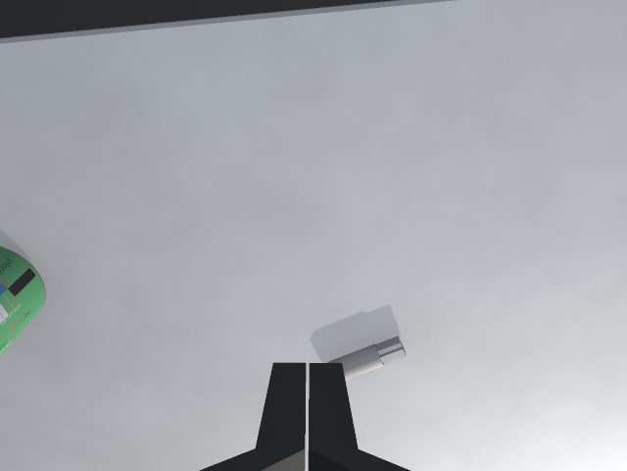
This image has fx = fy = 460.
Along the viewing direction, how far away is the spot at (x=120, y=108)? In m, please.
Somewhere near 0.225 m.

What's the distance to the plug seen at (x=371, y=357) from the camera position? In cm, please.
28.1 cm from the camera.

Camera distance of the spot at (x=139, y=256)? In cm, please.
Maybe 26.1 cm.

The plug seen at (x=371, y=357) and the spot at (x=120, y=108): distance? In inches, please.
I'd say 7.7 in.

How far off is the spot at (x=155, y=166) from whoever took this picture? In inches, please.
Roughly 9.4 in from the viewpoint.

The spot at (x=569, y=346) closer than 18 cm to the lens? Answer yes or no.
no

